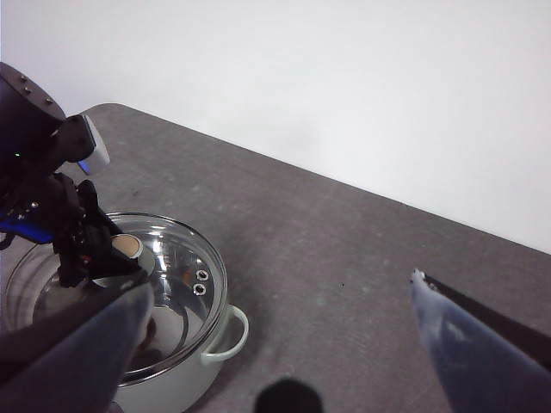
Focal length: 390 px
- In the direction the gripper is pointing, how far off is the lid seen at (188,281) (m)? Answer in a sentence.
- Along the tool axis, the lid seen at (188,281) sits beyond the tool tip by 0.339 m.
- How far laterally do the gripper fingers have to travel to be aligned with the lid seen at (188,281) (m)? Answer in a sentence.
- The TCP must translate sideways to align with the lid seen at (188,281), by 0.127 m left.
